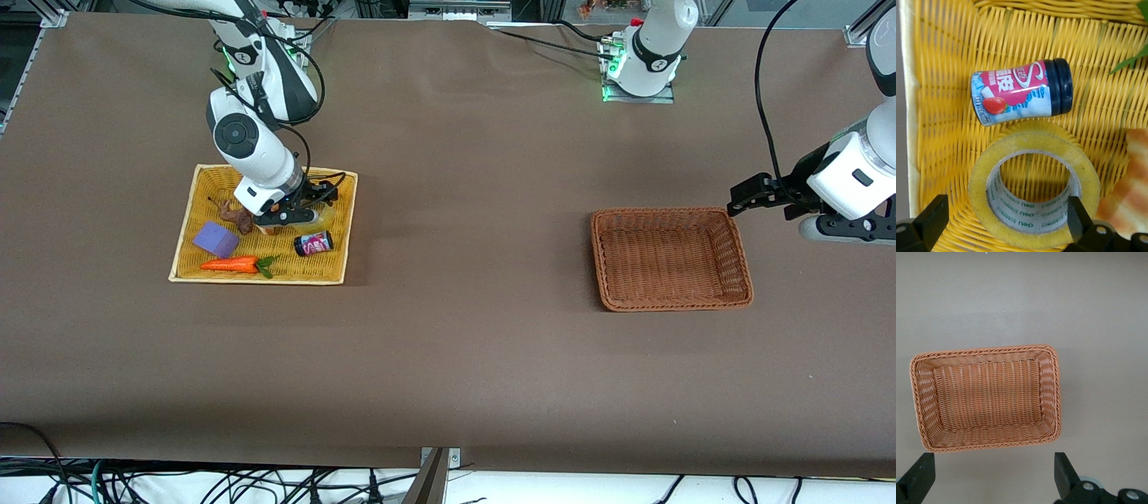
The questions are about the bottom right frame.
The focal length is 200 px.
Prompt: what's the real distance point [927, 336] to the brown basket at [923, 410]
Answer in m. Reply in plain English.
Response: It's about 0.18 m.

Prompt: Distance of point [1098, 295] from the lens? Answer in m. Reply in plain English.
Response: Close to 0.53 m.

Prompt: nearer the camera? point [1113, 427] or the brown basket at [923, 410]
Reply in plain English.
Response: The brown basket at [923, 410] sits closer.

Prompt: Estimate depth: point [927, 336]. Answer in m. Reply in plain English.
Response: Close to 0.49 m.

